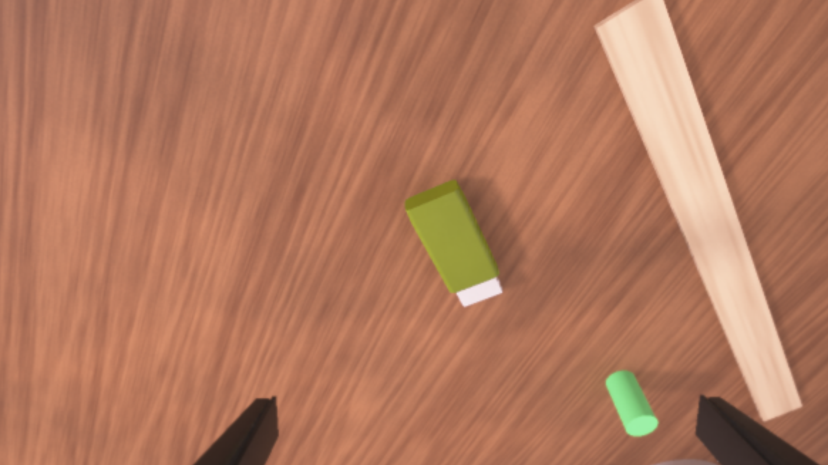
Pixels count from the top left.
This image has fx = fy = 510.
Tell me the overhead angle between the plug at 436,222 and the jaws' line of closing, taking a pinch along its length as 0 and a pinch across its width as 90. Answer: 66 deg.
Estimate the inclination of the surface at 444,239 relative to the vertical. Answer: 90 deg.
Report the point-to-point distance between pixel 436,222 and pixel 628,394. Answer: 12.8cm.
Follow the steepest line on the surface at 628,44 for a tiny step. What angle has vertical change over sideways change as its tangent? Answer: 0 deg.
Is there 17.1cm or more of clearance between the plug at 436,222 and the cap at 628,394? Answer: No.
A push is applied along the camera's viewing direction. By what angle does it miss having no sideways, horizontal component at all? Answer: 33 deg.
